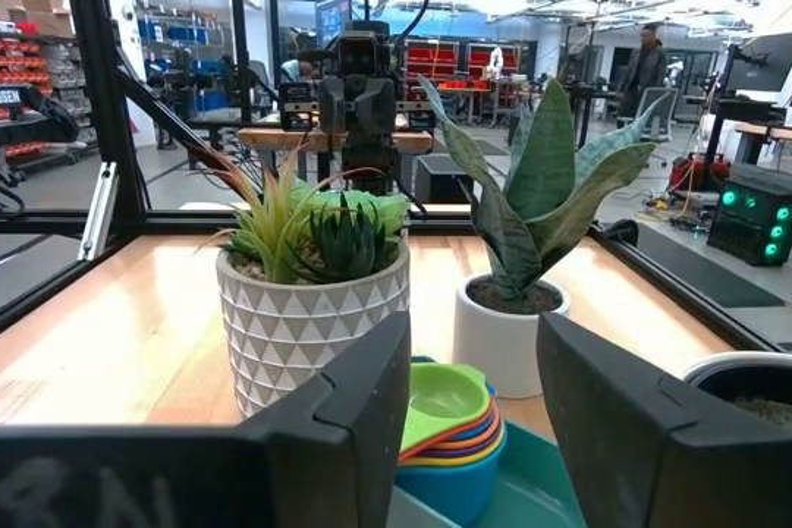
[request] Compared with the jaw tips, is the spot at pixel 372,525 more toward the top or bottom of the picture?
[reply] bottom
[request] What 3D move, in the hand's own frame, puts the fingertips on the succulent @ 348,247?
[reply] left by 5.8 centimetres, down by 3.5 centimetres, forward by 17.3 centimetres
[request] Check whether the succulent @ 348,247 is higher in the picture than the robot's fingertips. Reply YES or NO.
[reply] YES
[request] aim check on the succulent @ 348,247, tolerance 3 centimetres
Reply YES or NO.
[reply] NO
